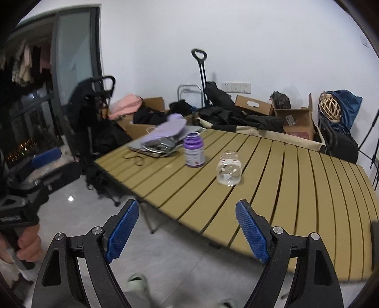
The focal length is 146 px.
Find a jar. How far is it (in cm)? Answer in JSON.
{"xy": [229, 167], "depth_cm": 34.0}
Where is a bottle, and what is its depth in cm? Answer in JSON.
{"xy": [194, 150], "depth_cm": 42.5}
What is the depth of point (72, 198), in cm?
105.4
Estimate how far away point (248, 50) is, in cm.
81.8
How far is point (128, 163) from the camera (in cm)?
52.8
